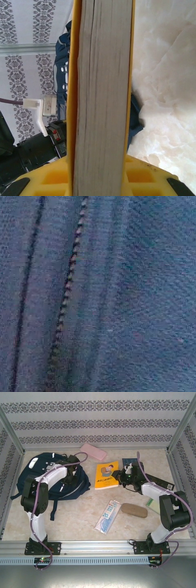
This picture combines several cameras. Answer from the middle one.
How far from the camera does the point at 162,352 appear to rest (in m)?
0.105

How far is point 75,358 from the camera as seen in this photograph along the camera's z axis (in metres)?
0.093

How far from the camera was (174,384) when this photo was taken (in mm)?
109

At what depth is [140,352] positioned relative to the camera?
10.3cm

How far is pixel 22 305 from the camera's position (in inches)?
3.02

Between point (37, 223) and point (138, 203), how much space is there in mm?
27

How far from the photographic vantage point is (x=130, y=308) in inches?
3.91

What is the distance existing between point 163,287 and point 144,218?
0.017 metres

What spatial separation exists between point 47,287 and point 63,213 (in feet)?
0.047

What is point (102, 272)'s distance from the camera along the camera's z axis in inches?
3.55

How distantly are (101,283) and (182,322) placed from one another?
0.026 meters

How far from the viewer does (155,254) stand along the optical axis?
0.099 m

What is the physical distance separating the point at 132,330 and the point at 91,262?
0.023m

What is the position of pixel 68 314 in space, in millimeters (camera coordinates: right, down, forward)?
(-7, 4, 89)

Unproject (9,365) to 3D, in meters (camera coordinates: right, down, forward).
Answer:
(-0.017, 0.014, 0.076)

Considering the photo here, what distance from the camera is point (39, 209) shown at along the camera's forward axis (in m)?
0.077

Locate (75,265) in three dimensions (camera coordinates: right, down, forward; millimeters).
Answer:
(-5, -6, 86)
